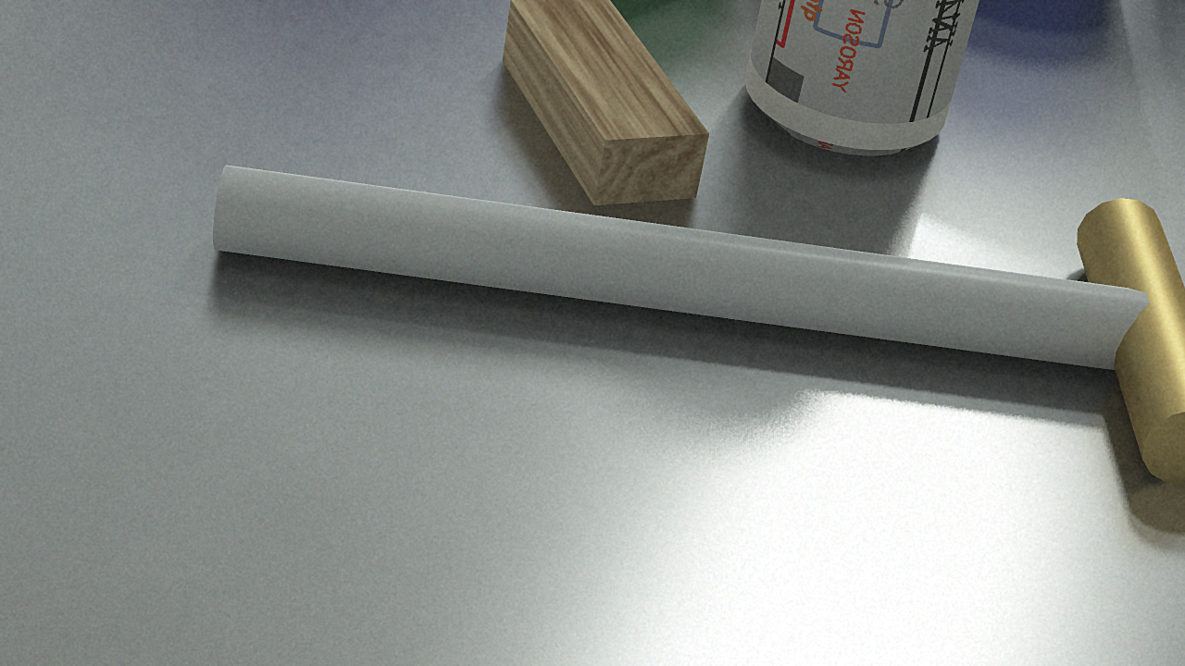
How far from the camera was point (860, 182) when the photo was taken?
69.6 centimetres

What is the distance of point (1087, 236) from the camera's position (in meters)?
0.657

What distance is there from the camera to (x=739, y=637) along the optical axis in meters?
0.508

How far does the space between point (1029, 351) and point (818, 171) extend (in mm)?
116

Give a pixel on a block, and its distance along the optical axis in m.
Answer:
(604, 101), 0.666 m

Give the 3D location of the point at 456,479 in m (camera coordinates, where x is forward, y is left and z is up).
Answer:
(0.541, 0.035, -0.038)

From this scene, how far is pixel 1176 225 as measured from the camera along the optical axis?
0.704 metres

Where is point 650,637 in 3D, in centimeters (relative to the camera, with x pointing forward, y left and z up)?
(50.4, -1.4, -7.4)

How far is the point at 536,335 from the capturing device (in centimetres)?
59.8

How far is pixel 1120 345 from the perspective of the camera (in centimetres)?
61.0

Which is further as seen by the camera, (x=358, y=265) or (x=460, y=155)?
(x=460, y=155)

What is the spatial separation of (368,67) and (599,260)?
0.154 m

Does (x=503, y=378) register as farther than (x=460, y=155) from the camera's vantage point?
No

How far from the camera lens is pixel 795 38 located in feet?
2.267

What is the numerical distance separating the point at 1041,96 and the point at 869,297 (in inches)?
7.82

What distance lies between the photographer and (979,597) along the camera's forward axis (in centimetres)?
53.4

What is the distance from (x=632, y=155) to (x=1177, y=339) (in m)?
0.175

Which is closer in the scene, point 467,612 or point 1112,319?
point 467,612
